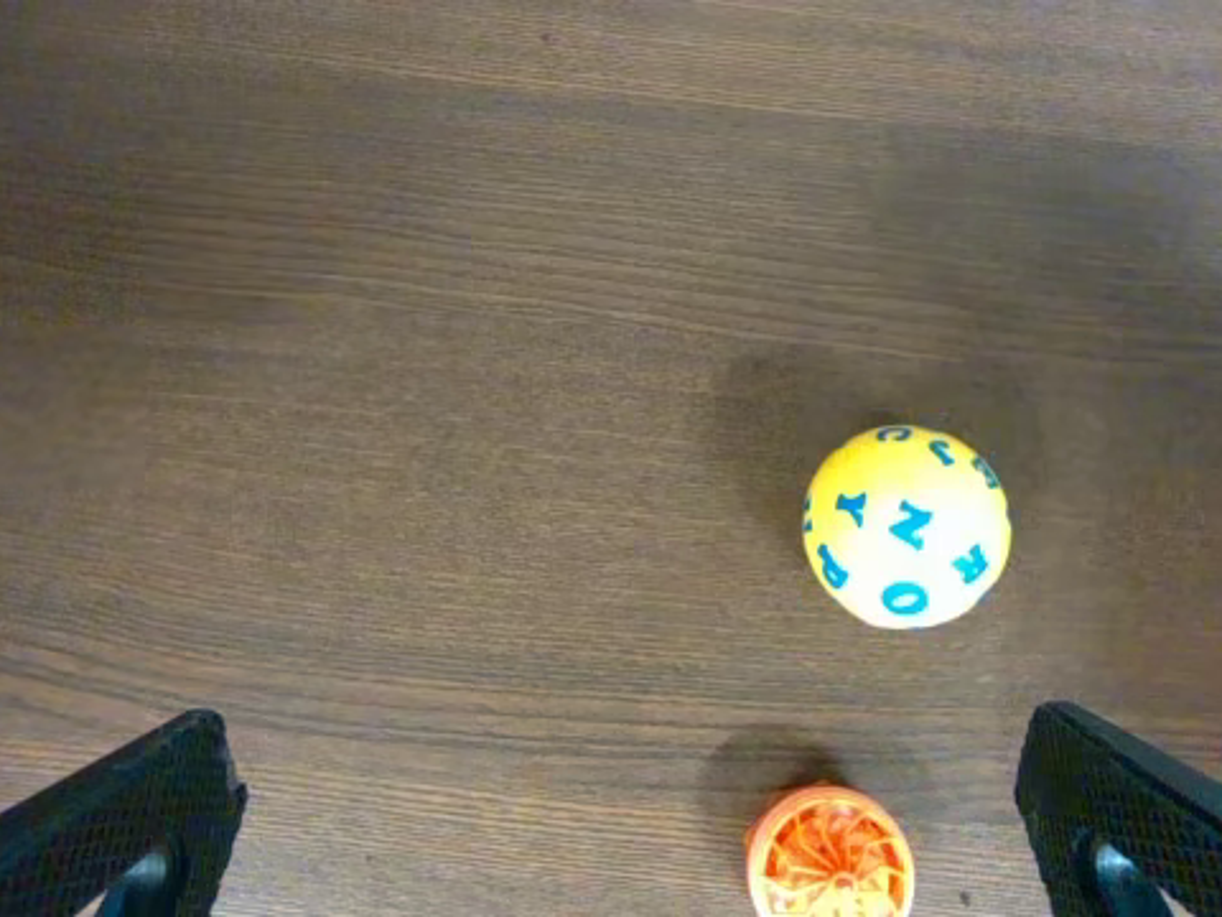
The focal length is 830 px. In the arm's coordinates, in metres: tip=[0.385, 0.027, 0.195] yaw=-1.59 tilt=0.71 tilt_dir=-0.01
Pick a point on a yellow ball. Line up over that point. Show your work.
Yellow ball: at (907, 531)
Going straight down, the gripper lands at: (636, 702)
Gap right in the picture: about 0.080 m
Gap up in the picture: about 0.051 m
Picture right, in the arm's axes = (cos(yaw), sin(yaw)) = (cos(-1.59), sin(-1.59)) = (-0.019, -1.000)
Picture up, in the arm's axes = (-sin(yaw), cos(yaw)) = (1.000, -0.019)
Move = gap right * picture right + gap up * picture up = 0.080 * (-0.019, -1.000) + 0.051 * (1.000, -0.019) = (0.049, -0.081) m
New position = tip + move = (0.385, 0.027) + (0.049, -0.081) = (0.434, -0.054) m
Length of the move = sqrt(0.049^2 + (-0.081)^2) = 0.095 m
Lined up before moving (within 0.02 m)? 0.095 >= 0.02, so no
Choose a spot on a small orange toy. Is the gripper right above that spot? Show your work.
Small orange toy: at (828, 852)
Going straight down, the gripper lands at: (636, 702)
Gap right in the picture: about 0.061 m
Gap up in the picture: about -0.045 m
Picture right, in the arm's axes = (cos(yaw), sin(yaw)) = (cos(-1.59), sin(-1.59)) = (-0.019, -1.000)
Picture up, in the arm's axes = (-sin(yaw), cos(yaw)) = (1.000, -0.019)
Move = gap right * picture right + gap up * picture up = 0.061 * (-0.019, -1.000) + (-0.045) * (1.000, -0.019) = (-0.046, -0.060) m
New position = tip + move = (0.385, 0.027) + (-0.046, -0.060) = (0.339, -0.033) m
Length of the move = sqrt((-0.046)^2 + (-0.060)^2) = 0.076 m
Lined up (within 0.02 m)? 0.076 >= 0.02, so no
